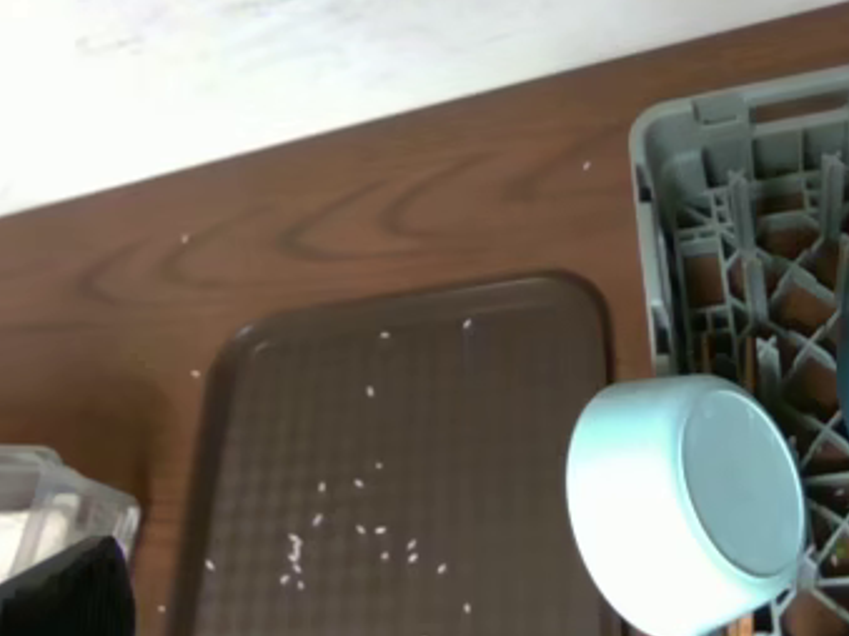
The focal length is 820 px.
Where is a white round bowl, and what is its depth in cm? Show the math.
Pixel: (687, 507)
Endpoints: (626, 385), (740, 613)
Apparent span = sqrt((740 - 626)^2 + (613 - 385)^2) = 255 px
Actual span: about 10.4 cm
Distance from the camera = focal length * actual span / apparent span = 820 * 10.4 / 255 = 33.4 cm
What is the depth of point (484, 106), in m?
0.665
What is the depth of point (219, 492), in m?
0.573
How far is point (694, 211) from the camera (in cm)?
54.7
